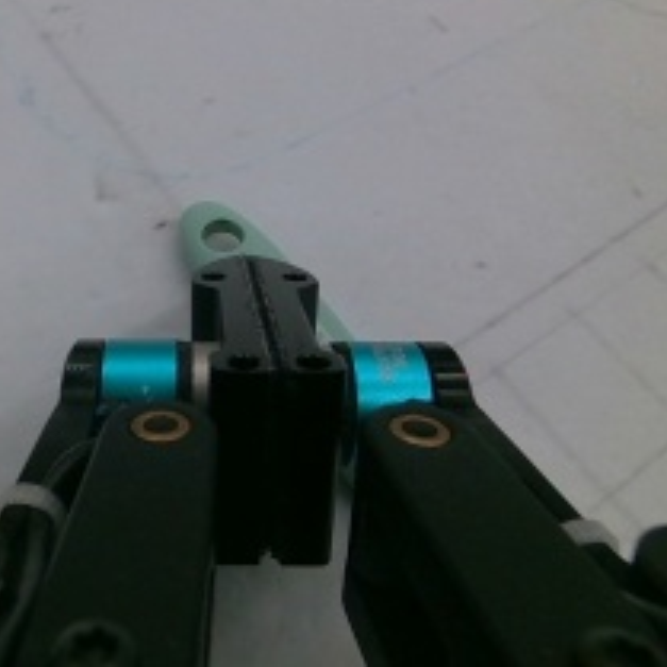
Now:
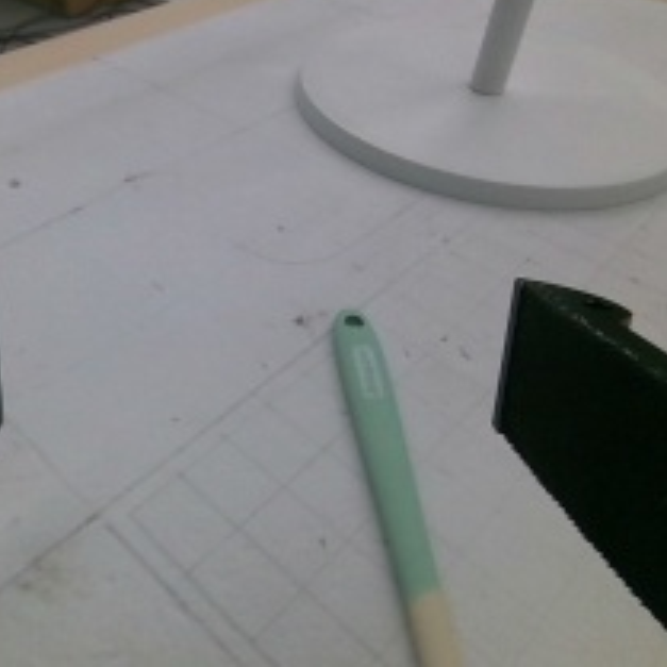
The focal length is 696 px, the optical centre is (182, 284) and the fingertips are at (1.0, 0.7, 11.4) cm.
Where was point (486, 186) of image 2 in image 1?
out of view
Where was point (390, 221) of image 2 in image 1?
out of view
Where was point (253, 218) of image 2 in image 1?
out of view
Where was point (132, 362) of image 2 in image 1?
[399, 148]
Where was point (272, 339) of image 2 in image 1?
[649, 147]
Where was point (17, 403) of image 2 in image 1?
[210, 193]
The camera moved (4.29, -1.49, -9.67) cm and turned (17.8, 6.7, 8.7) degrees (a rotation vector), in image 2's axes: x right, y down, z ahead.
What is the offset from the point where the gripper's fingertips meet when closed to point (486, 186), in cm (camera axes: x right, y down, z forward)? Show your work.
In image 1: out of view, so can't triangulate
Depth ≈ 31.4 cm
Right of the camera = (x - centre x) * depth / focal length = (486 - 182) * 31.4 / 696 = 13.7 cm
Down from the camera = (y - centre y) * depth / focal length = (186 - 284) * 31.4 / 696 = -4.4 cm
Offset = (right, down, depth) - fingertips = (13.7, -4.4, 31.4) - (1.0, 0.7, 11.4) = (12.7, -5.1, 20.0) cm
Between the fingers? no
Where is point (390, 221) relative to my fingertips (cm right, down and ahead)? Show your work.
In image 1: out of view, so can't triangulate
Depth ≈ 30.6 cm
Right of the camera = (x - centre x) * depth / focal length = (390 - 182) * 30.6 / 696 = 9.1 cm
Down from the camera = (y - centre y) * depth / focal length = (221 - 284) * 30.6 / 696 = -2.8 cm
Offset = (right, down, depth) - fingertips = (9.1, -2.8, 30.6) - (1.0, 0.7, 11.4) = (8.1, -3.5, 19.2) cm
Between the fingers? no
